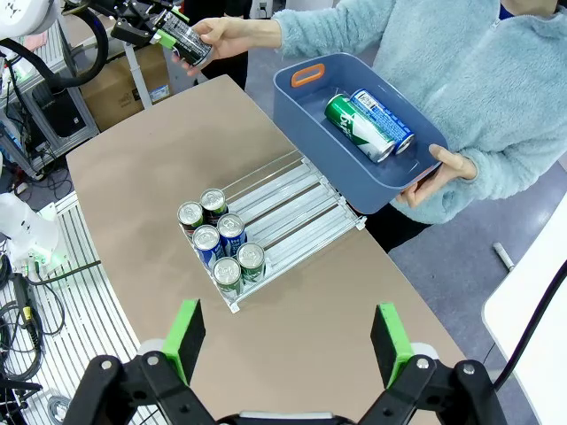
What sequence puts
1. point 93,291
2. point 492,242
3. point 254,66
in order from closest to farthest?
point 93,291
point 492,242
point 254,66

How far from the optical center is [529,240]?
182.3cm

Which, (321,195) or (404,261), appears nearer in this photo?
(321,195)

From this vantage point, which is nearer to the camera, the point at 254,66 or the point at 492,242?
the point at 492,242

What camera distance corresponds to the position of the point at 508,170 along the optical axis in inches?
19.58

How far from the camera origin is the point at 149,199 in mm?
772

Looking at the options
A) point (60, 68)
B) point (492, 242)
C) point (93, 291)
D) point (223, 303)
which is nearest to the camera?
point (223, 303)

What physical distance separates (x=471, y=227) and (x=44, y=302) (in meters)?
2.253

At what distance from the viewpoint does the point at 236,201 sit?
0.777 meters

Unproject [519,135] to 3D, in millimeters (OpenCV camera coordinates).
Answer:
(424, -153, 446)

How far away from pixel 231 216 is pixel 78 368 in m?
0.627

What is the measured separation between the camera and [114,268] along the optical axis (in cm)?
68.9

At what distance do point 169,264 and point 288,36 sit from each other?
55.8 cm

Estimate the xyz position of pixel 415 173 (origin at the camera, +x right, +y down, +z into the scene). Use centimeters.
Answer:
(23.7, -8.2, 53.1)

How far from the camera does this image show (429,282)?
1.683 m

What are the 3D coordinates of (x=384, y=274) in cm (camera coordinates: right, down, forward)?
(24.2, 12.7, 72.4)

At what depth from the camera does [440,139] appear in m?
0.498

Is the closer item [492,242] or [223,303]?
[223,303]

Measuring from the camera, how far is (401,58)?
550 mm

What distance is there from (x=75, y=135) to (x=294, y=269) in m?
1.778

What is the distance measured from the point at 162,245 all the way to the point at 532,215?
249.4 centimetres

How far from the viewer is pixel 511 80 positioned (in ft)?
1.312

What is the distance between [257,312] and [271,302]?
3.8cm
